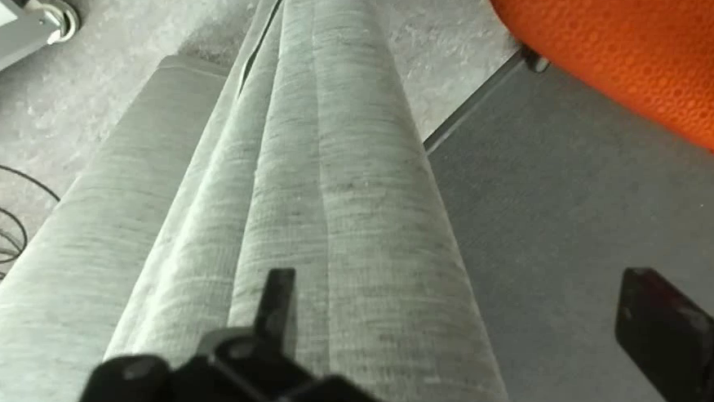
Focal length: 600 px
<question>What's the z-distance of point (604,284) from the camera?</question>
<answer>1.68 m</answer>
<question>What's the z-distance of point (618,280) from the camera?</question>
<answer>1.68 m</answer>
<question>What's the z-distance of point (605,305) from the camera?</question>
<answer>1.72 m</answer>
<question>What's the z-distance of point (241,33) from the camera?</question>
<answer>1.43 m</answer>
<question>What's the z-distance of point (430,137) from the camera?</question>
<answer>1.54 m</answer>
